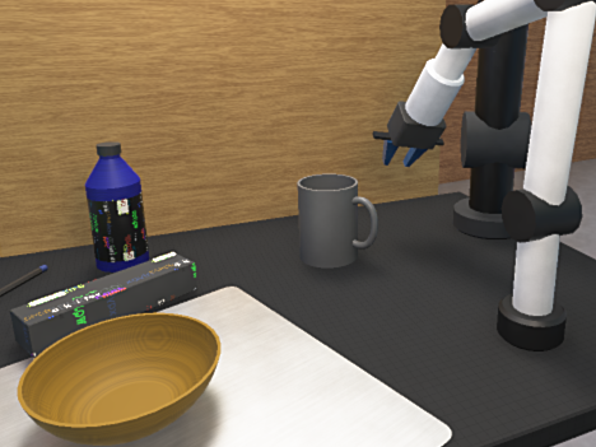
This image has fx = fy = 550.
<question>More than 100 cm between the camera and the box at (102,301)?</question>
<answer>nope</answer>
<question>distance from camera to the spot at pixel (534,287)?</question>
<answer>54.4 cm</answer>
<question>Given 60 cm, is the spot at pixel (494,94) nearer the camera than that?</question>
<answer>nope</answer>
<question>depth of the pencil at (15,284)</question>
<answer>75.4 cm</answer>
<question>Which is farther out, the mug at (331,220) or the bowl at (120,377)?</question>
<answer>the mug</answer>
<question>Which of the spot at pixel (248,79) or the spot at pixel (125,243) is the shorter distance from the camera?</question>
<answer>the spot at pixel (125,243)</answer>
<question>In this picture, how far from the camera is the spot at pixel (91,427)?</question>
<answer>42.5 cm</answer>
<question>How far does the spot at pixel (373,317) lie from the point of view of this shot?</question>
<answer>63.8 cm</answer>
